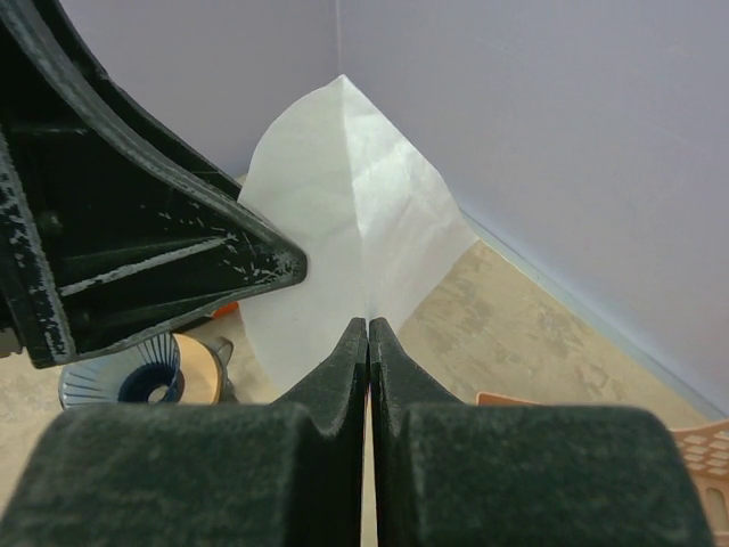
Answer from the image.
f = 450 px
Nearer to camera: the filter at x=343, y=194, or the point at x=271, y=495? point at x=271, y=495
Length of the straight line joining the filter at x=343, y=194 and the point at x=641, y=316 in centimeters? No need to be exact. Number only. 51
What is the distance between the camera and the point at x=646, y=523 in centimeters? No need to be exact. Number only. 3
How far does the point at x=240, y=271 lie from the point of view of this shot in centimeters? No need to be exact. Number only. 15
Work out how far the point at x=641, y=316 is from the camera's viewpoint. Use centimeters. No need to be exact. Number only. 53
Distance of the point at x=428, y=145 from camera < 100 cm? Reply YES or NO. YES
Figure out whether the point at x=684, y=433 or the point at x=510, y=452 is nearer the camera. point at x=510, y=452
